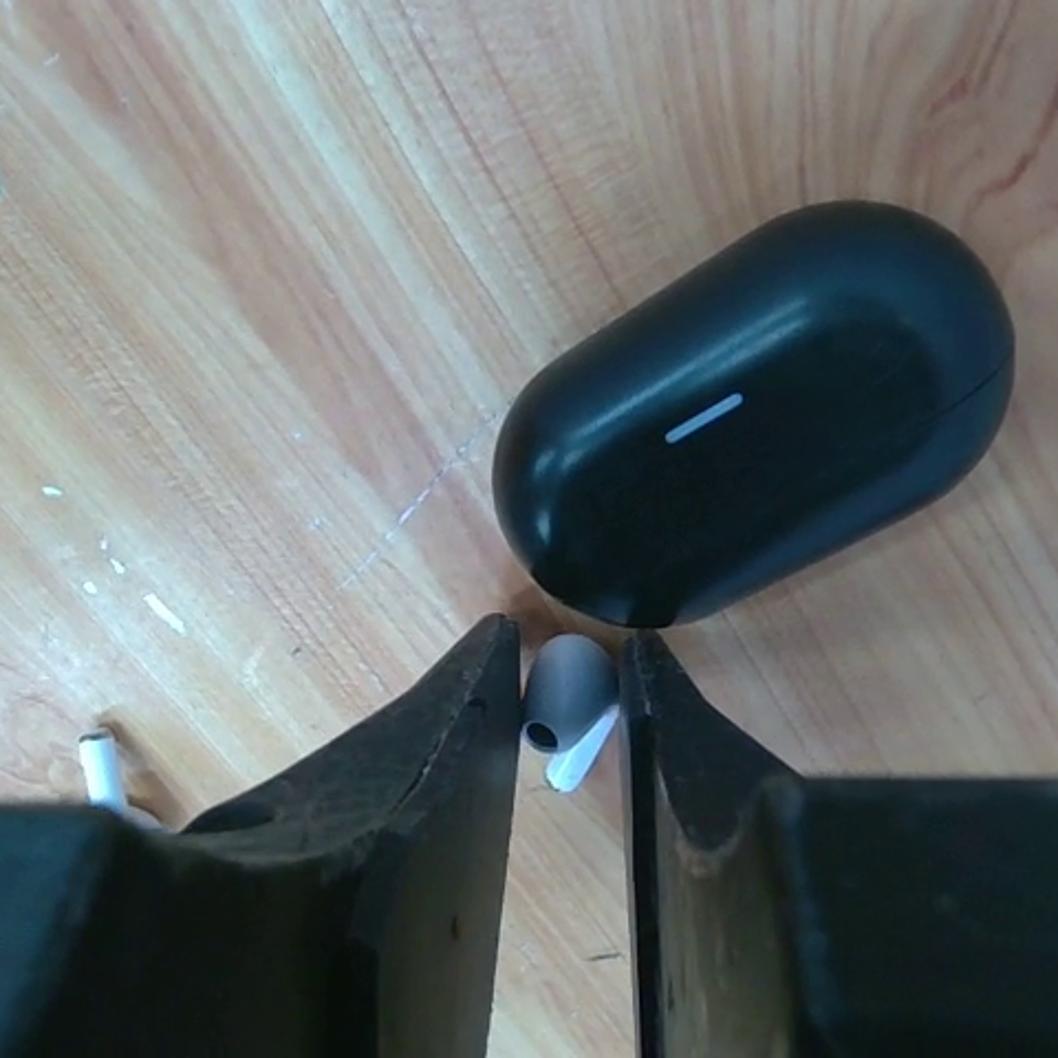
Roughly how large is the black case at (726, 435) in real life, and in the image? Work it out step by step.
Physical span: about 6.5 cm
Edge pixels: (521, 559), (991, 277)
Span in the image = sqrt((991 - 521)^2 + (559 - 277)^2) = 548 px
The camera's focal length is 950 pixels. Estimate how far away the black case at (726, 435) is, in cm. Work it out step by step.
Depth = focal length * physical span / span in the image = 950 * 6.5 / 548 = 11.3 cm
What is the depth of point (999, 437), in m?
0.128
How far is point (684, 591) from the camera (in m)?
0.121
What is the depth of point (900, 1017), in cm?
3.0
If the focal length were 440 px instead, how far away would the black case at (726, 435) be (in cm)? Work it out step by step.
Depth = focal length * physical span / span in the image = 440 * 6.5 / 548 = 5.2 cm
